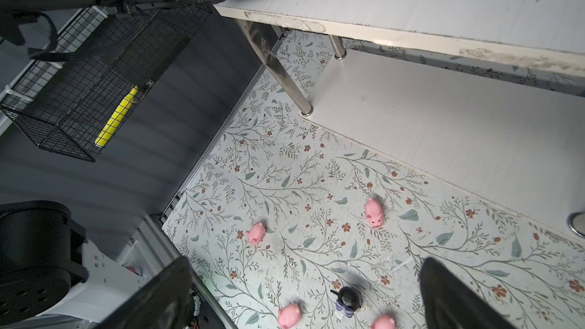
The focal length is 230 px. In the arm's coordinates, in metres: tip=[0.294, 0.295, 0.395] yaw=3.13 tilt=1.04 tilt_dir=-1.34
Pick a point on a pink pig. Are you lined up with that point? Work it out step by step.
Pink pig: at (289, 313)
Spot straight below the gripper: (386, 278)
Gap right in the picture ≈ -0.175 m
Gap up in the picture ≈ -0.050 m
Picture right, in the arm's axes = (cos(yaw), sin(yaw)) = (cos(3.13), sin(3.13)) = (-1.000, 0.012)
Picture up, in the arm's axes = (-sin(yaw), cos(yaw)) = (-0.012, -1.000)
Move = gap right × picture right + gap up × picture up = -0.175 × (-1.000, 0.012) + (-0.050) × (-0.012, -1.000) = (0.176, 0.048) m
New position = tip + move = (0.294, 0.295) + (0.176, 0.048) = (0.470, 0.343) m
Distance to move = √(0.176² + 0.048²) = 0.182 m
Lined up (within 0.02 m)? 0.182 ≥ 0.02, so no
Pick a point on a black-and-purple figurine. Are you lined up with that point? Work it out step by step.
Black-and-purple figurine: at (348, 300)
Spot straight below the gripper: (386, 278)
Gap right in the picture ≈ -0.060 m
Gap up in the picture ≈ -0.029 m
Picture right, in the arm's axes = (cos(yaw), sin(yaw)) = (cos(3.13), sin(3.13)) = (-1.000, 0.012)
Picture up, in the arm's axes = (-sin(yaw), cos(yaw)) = (-0.012, -1.000)
Move = gap right × picture right + gap up × picture up = -0.060 × (-1.000, 0.012) + (-0.029) × (-0.012, -1.000) = (0.060, 0.028) m
New position = tip + move = (0.294, 0.295) + (0.060, 0.028) = (0.354, 0.323) m
Distance to move = √(0.060² + 0.028²) = 0.066 m
Lined up (within 0.02 m)? 0.066 ≥ 0.02, so no
